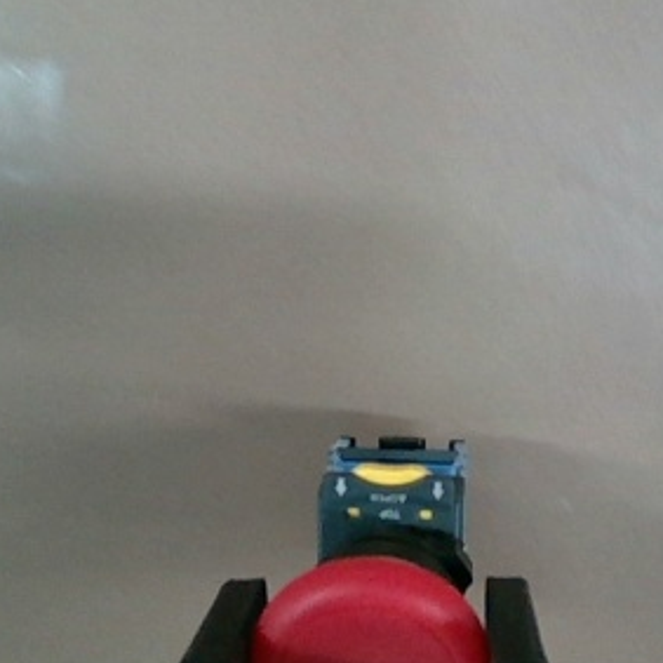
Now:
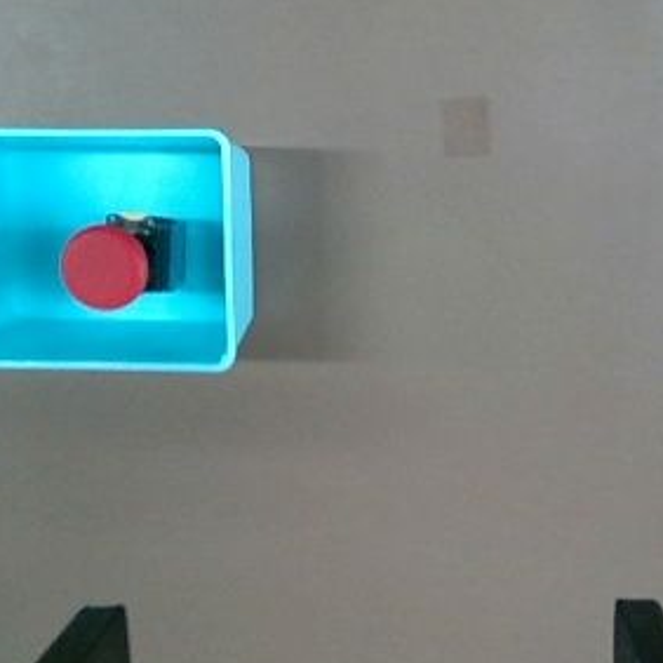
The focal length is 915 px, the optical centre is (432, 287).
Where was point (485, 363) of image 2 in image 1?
[0, 596]
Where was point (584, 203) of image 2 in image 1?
[225, 309]
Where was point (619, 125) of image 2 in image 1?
[311, 165]
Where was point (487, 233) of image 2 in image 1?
[27, 343]
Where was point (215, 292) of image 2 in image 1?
out of view
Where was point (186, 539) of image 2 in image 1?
out of view
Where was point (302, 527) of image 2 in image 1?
out of view
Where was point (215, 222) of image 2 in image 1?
out of view
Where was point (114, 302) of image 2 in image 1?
out of view
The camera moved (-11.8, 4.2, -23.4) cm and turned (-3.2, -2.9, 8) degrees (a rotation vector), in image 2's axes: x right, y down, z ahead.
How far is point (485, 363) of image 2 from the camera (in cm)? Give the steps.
Same point in image 1: (0, 596)
Lens distortion: small
Without the rotation = (0, 596) rotated by (3.2, 2.9, -8) degrees = (104, 586)
Shift in x = 104 - 485 = -381 px
Pixels from centre = 104 - 432 = -328 px
Depth = (focal length * move right - pixels from centre * move ahead) / shift = (915 * (-11.8) - (-328) * (-23.4)) / (-381) = (-10797 - 7675.2) / (-381) = -18472.2 / (-381) = 48.5 cm
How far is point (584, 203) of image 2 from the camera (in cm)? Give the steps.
Same point in image 1: (225, 309)
Lens distortion: small
Without the rotation = (225, 309) rotated by (3.2, 2.9, -8) degrees = (275, 283)
Shift in x = 275 - 584 = -309 px
Pixels from centre = 275 - 432 = -157 px
Depth = (focal length * move right - pixels from centre * move ahead) / shift = (915 * (-11.8) - (-157) * (-23.4)) / (-309) = (-10797 - 3673.8) / (-309) = -14470.8 / (-309) = 46.8 cm
